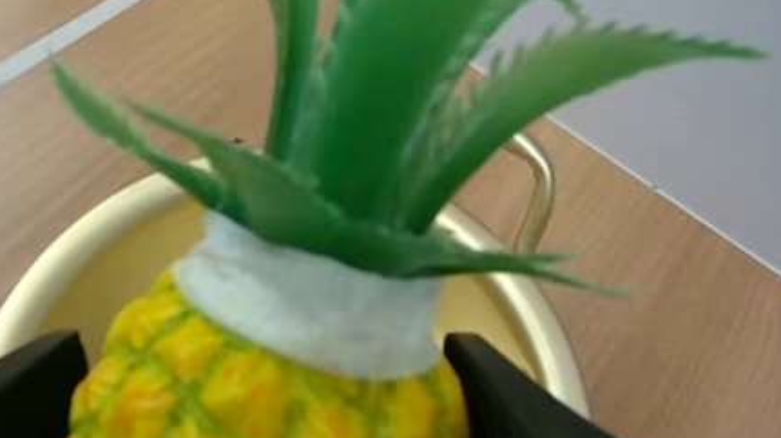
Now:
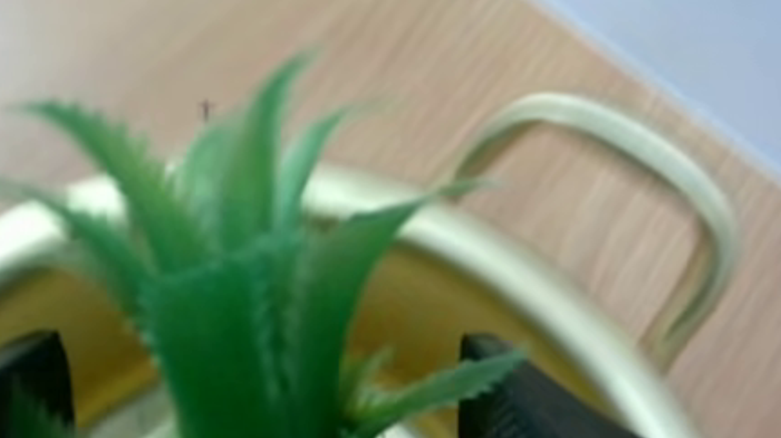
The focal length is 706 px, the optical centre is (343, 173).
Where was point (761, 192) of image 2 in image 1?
[628, 189]
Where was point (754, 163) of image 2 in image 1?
[623, 169]
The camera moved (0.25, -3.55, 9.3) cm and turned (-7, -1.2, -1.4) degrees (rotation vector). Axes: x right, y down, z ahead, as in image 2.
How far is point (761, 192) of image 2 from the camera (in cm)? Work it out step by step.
Same point in image 1: (628, 189)
Lens distortion: small
Corrected for the turn = (628, 189) rotated by (7, 1.2, 1.4) degrees = (647, 110)
Disparity in x = 647 - 761 = -114 px
Pixels from centre = 647 - 343 = 304 px
Depth = (focal length * move right - pixels from centre * move ahead) / disparity = (706 * 0.25 - 304 * 9.3) / (-114) = (176.5 - 2827.2) / (-114) = -2650.7 / (-114) = 23.3 cm
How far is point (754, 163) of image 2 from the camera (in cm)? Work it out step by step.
Same point in image 1: (623, 169)
Lens distortion: small
Corrected for the turn = (623, 169) rotated by (7, 1.2, 1.4) degrees = (644, 89)
Disparity in x = 644 - 754 = -110 px
Pixels from centre = 644 - 343 = 301 px
Depth = (focal length * move right - pixels from centre * move ahead) / disparity = (706 * 0.25 - 301 * 9.3) / (-110) = (176.5 - 2799.3) / (-110) = -2622.8 / (-110) = 23.8 cm
